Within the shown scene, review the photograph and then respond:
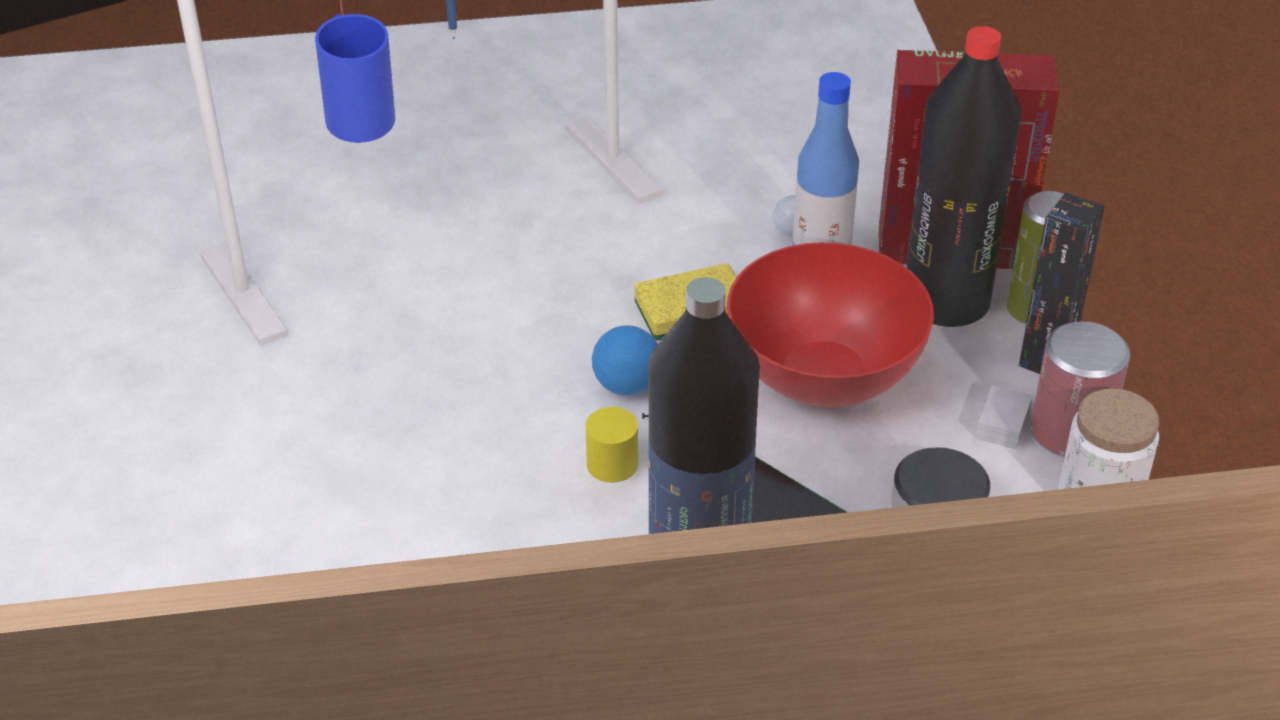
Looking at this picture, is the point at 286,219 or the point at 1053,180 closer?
the point at 286,219

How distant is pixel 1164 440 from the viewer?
2.991m

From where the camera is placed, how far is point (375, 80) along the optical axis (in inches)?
68.25

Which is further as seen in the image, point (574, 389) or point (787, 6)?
point (787, 6)

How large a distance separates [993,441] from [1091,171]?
6.287 ft

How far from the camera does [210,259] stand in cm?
191.2

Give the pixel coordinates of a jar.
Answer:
[1110,440]

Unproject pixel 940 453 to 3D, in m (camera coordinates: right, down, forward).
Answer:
(0.270, 0.084, 1.670)

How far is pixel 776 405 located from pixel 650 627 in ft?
2.327

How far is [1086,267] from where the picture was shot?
1.722 metres

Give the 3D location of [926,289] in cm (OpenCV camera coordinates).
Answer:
(28.2, -6.9, 182.9)

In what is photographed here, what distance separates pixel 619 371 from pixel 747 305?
0.154 meters

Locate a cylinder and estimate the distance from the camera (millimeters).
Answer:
[611, 444], 1660 millimeters

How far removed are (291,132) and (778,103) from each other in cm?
55.4

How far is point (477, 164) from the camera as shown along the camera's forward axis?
6.724ft

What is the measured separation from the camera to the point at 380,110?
1.763 metres

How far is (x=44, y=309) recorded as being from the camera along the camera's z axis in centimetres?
187.4

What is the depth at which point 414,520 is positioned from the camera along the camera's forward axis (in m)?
1.661

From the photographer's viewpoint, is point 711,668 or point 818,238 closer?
point 711,668
